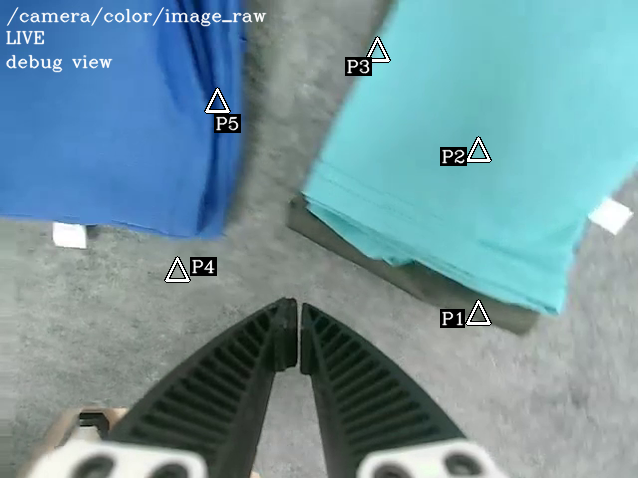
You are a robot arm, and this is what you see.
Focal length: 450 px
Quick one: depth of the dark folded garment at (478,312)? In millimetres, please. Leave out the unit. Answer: 255
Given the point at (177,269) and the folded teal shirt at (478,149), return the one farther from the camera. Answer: point at (177,269)
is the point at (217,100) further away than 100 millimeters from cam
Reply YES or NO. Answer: YES
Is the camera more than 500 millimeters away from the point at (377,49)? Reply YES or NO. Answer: NO
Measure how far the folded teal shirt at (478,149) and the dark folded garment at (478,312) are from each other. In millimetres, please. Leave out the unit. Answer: 93
